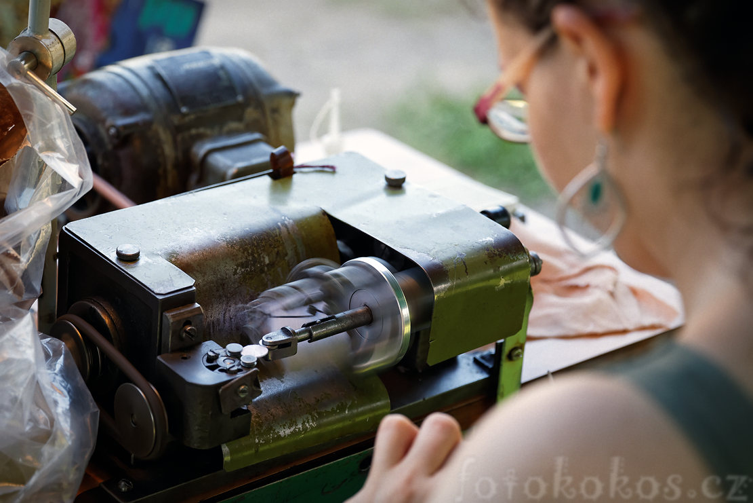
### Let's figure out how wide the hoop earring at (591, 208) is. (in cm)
about 3.6 centimeters

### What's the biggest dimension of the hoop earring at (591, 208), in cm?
about 6.2 centimeters

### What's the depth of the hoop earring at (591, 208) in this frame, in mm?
about 696 millimeters

